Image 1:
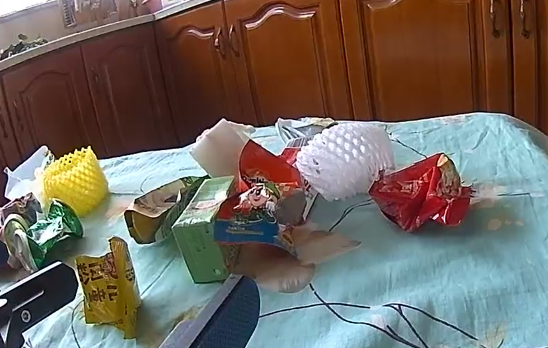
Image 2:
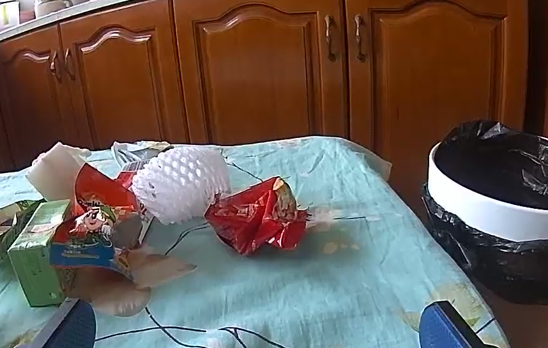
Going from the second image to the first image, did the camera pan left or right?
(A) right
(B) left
B

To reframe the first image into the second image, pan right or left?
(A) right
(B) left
A

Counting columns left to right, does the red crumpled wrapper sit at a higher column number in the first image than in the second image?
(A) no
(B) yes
B

